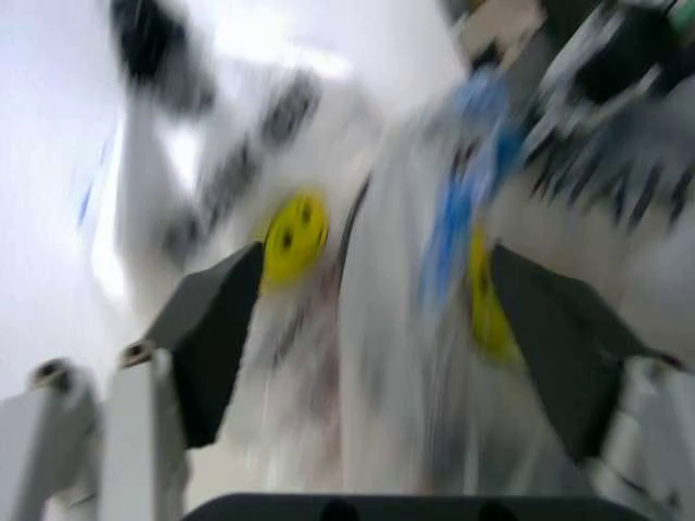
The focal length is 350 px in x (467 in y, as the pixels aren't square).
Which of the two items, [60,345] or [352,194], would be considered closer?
[60,345]

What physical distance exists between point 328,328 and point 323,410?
7.0 cm

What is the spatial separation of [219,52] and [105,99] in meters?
0.126

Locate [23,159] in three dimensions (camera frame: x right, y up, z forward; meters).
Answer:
(-0.308, 0.073, 0.335)

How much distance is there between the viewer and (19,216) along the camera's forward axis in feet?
1.084

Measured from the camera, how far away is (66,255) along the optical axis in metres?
0.346

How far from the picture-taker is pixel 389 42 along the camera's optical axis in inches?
22.53

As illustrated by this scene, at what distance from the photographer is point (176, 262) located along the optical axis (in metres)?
0.353

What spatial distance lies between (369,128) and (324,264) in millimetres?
148

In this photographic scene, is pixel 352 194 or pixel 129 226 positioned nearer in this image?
pixel 129 226

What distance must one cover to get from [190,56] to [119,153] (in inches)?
4.51

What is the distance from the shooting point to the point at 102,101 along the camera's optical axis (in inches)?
14.55

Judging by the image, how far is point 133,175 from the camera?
1.104 ft

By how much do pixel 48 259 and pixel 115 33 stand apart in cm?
18.6

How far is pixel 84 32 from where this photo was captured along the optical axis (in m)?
0.367

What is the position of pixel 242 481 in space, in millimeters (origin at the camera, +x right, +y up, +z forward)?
(-107, -171, 364)

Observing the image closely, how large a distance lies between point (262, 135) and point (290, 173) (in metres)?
0.046

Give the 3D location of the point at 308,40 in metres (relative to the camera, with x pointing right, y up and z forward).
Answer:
(-0.052, 0.234, 0.498)

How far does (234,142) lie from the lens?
395 mm

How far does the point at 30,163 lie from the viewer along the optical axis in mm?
338
